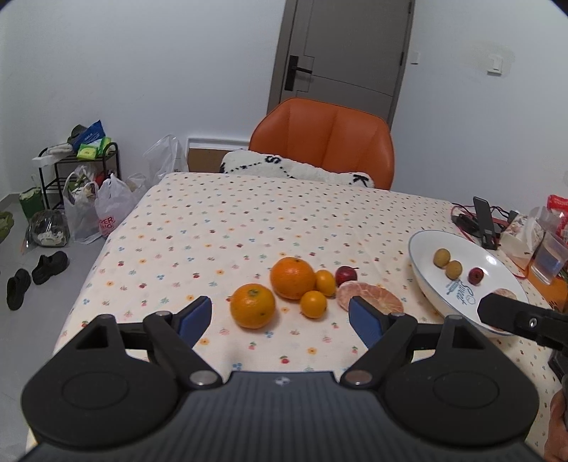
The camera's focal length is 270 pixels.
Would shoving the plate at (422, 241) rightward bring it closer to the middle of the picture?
No.
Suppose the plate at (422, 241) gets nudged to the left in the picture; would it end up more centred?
Yes.
